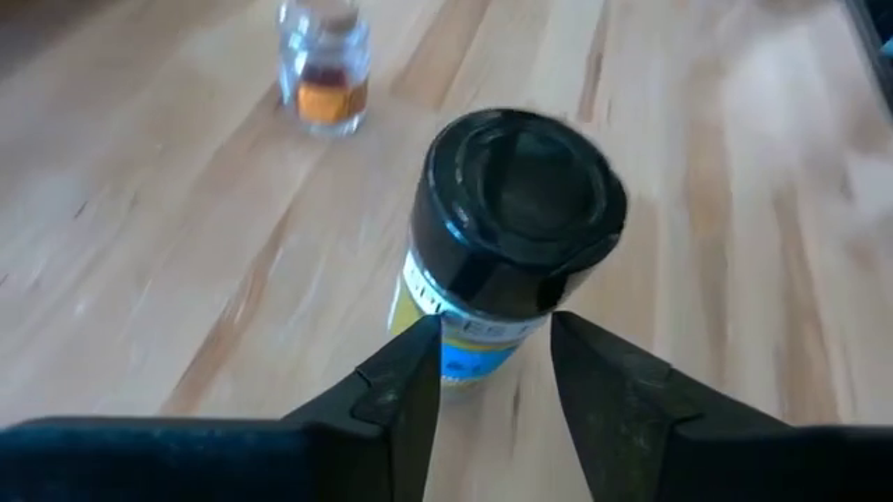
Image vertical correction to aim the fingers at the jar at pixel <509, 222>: up
